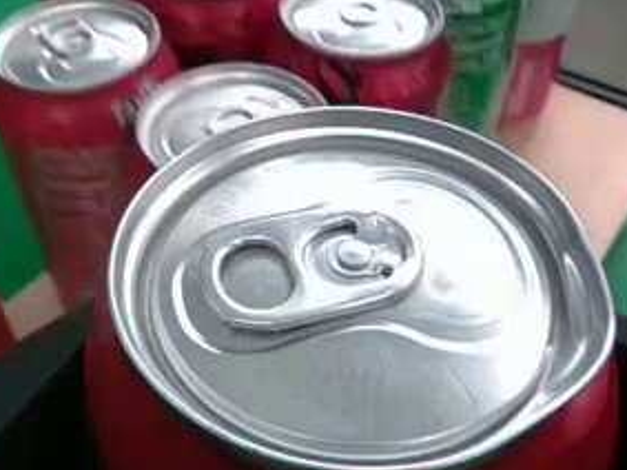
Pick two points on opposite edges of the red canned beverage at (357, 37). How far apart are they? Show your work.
Actual span ≈ 5.6 cm
Opposite edges: (278, 28), (447, 49)
Span in the image = √((447 − 278)² + (49 − 28)²) = 170 px
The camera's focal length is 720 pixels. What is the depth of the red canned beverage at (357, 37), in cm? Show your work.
Depth = focal length × actual span ÷ span in the image = 720 × 5.6 ÷ 170 = 23.7 cm
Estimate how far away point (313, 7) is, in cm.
24.6
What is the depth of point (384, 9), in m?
0.24
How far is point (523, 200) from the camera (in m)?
0.09
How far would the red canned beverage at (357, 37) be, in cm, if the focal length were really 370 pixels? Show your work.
Depth = focal length × actual span ÷ span in the image = 370 × 5.6 ÷ 170 = 12.2 cm
